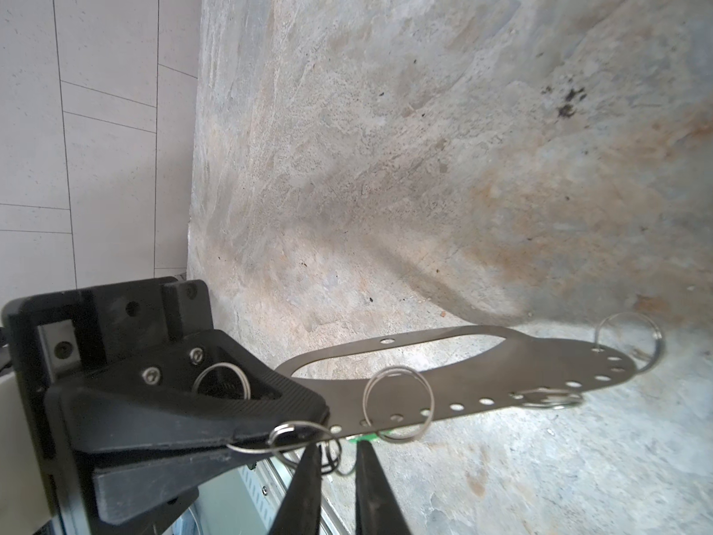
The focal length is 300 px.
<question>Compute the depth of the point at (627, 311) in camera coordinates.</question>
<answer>Estimated at 13.3 cm.</answer>
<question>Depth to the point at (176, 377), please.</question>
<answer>Looks like 11.4 cm.</answer>
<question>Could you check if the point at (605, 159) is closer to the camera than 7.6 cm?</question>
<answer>No.</answer>
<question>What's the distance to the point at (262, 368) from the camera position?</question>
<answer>The point at (262, 368) sits about 11.6 cm away.</answer>
